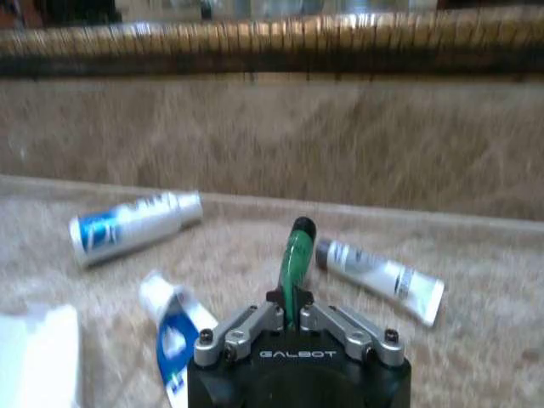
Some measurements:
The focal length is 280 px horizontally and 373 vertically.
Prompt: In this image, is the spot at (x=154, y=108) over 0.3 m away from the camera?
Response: Yes.

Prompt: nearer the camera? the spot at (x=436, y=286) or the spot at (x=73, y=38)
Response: The spot at (x=436, y=286).

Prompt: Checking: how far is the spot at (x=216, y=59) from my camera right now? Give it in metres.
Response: 0.347 m.

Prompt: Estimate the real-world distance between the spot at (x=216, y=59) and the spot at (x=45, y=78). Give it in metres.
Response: 0.282 m.

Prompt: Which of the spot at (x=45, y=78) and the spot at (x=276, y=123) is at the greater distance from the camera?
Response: The spot at (x=45, y=78).

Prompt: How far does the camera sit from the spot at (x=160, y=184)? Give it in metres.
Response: 0.421 m.

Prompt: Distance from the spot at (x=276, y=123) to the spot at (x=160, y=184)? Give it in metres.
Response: 0.196 m.

